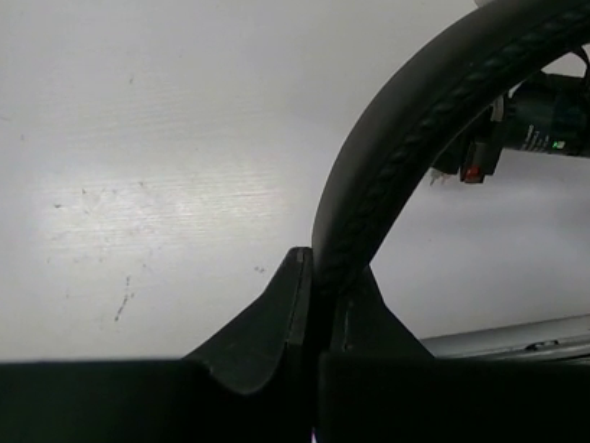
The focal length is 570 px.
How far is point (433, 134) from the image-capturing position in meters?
0.100

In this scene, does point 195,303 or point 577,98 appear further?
point 195,303

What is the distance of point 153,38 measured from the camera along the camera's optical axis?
1.764 ft

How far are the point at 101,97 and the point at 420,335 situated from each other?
1.213 feet

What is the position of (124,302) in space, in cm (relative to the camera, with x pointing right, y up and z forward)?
(-15.1, -7.2, 52.9)

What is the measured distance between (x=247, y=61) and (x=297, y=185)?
12.7 cm

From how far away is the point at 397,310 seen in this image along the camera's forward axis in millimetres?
535

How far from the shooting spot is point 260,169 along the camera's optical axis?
536mm

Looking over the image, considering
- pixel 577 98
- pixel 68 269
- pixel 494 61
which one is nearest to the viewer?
pixel 494 61

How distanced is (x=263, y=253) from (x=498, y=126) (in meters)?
0.251

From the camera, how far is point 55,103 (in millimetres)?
533

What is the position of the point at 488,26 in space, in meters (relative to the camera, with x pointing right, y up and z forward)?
(0.034, 0.035, 0.097)

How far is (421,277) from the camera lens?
536 millimetres

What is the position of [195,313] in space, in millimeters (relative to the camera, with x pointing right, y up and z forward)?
(-89, -83, 530)

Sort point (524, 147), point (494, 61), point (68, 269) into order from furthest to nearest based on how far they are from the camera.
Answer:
point (68, 269) → point (524, 147) → point (494, 61)

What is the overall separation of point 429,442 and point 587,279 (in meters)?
0.585

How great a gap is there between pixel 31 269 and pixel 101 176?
0.332 feet

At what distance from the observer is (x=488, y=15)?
3.91 inches

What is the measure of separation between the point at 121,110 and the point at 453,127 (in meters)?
0.480

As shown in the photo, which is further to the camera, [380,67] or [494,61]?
[380,67]

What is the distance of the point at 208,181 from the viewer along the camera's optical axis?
1.753 ft

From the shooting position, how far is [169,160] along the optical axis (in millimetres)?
534

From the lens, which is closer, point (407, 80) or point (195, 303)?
point (407, 80)
